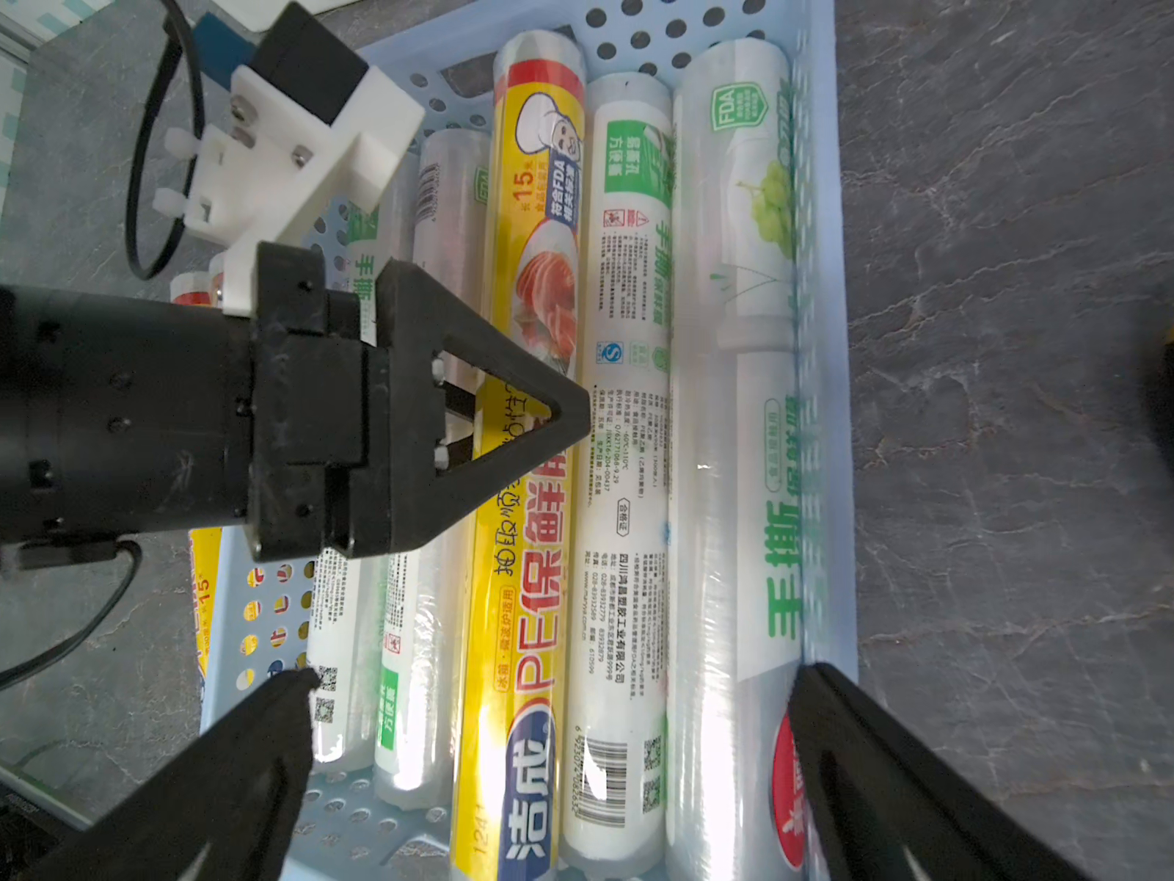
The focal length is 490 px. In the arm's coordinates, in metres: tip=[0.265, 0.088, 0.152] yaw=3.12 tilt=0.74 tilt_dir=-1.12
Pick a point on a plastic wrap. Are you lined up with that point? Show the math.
Plastic wrap: at (614, 711)
Where the gripper would land if lowered vertically: (657, 618)
Gap right in the picture ≈ -0.015 m
Gap up in the picture ≈ -0.031 m
Picture right, in the arm's axes = (cos(yaw), sin(yaw)) = (cos(3.12), sin(3.12)) = (-1.000, 0.022)
Picture up, in the arm's axes = (-sin(yaw), cos(yaw)) = (-0.022, -1.000)
Move = gap right × picture right + gap up × picture up = -0.015 × (-1.000, 0.022) + (-0.031) × (-0.022, -1.000) = (0.016, 0.031) m
Goal = tip + move = (0.265, 0.088) + (0.016, 0.031) = (0.281, 0.119) m
Length of the move = √(0.016² + 0.031²) = 0.035 m
Lined up (within 0.02 m)? 0.035 ≥ 0.02, so no
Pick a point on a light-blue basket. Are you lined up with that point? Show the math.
Light-blue basket: at (360, 839)
Where the gripper would land if lowered vertically: (657, 618)
Gap right in the picture ≈ -0.123 m
Gap up in the picture ≈ -0.088 m
Picture right, in the arm's axes = (cos(yaw), sin(yaw)) = (cos(3.12), sin(3.12)) = (-1.000, 0.022)
Picture up, in the arm's axes = (-sin(yaw), cos(yaw)) = (-0.022, -1.000)
Move = gap right × picture right + gap up × picture up = -0.123 × (-1.000, 0.022) + (-0.088) × (-0.022, -1.000) = (0.125, 0.085) m
Goal = tip + move = (0.265, 0.088) + (0.125, 0.085) = (0.390, 0.173) m
Length of the move = √(0.125² + 0.085²) = 0.151 m
Lined up (within 0.02 m)? 0.151 ≥ 0.02, so no
